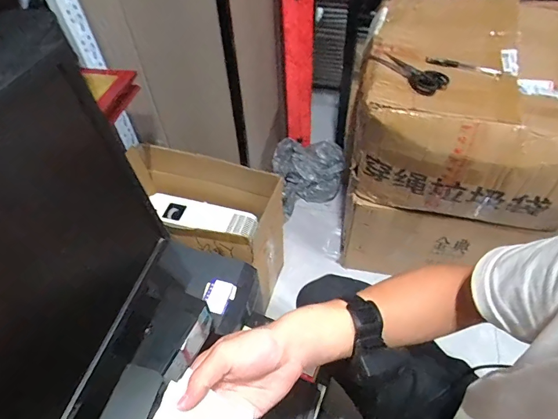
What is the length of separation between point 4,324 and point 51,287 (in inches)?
2.64

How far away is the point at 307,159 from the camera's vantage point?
4.352ft

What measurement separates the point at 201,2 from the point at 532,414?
72.2 centimetres

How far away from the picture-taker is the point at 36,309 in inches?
20.04

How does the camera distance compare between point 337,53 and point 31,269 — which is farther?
point 337,53

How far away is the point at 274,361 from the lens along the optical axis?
1.270 ft

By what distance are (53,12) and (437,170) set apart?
2.565ft

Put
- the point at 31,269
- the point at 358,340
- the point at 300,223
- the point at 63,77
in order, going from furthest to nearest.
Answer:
the point at 300,223 > the point at 31,269 > the point at 358,340 > the point at 63,77

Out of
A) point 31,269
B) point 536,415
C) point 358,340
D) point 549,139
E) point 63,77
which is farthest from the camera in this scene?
point 549,139

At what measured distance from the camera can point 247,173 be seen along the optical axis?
0.934 metres

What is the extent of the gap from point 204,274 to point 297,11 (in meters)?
0.687

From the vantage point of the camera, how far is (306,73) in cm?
115.1

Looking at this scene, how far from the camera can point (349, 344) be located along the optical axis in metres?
0.433

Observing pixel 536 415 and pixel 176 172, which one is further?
pixel 176 172

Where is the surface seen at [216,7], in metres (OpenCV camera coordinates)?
(-0.110, -0.352, 0.680)

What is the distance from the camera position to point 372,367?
40.6cm

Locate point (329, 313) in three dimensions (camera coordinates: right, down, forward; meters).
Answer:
(0.057, 0.117, 0.441)

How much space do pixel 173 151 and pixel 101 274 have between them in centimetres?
49.0

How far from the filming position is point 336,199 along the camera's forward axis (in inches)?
53.13

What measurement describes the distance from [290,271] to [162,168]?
501 millimetres

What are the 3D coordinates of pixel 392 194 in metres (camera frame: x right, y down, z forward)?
(0.264, -0.034, 0.905)

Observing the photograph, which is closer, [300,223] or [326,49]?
[300,223]

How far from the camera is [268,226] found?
0.903 metres
